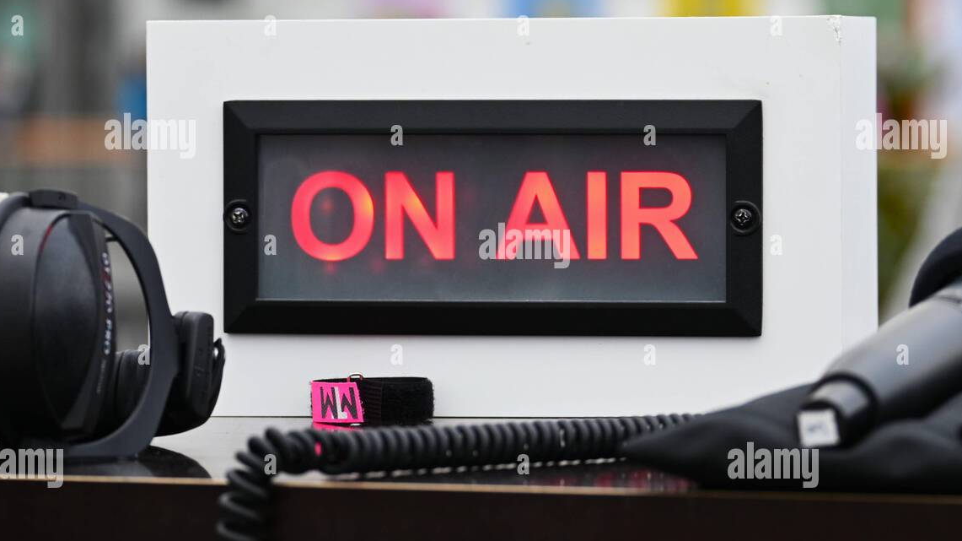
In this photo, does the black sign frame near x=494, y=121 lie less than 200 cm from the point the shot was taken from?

Yes

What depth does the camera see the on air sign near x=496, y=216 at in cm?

The camera is 92.9 cm from the on air sign near x=496, y=216.

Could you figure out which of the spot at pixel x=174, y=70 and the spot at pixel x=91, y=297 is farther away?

That would be the spot at pixel x=174, y=70.

